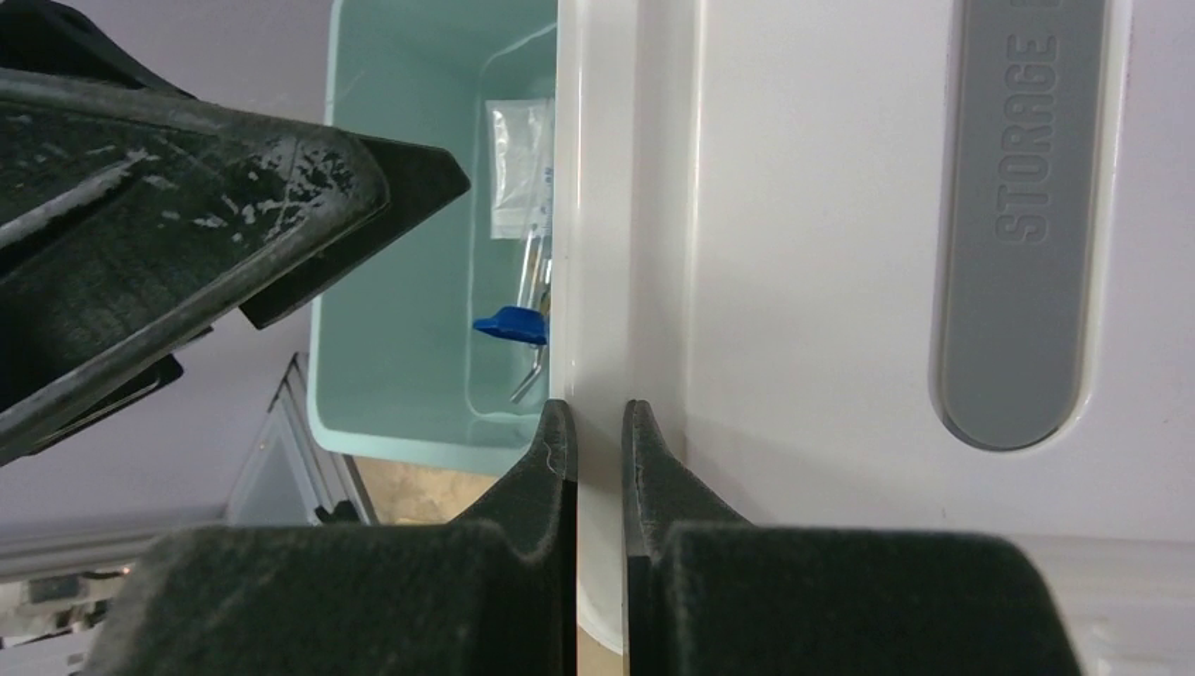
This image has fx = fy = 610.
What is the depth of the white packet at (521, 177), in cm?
42.4
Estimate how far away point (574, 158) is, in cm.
14.2
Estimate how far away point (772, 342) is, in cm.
14.7
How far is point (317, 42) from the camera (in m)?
0.49
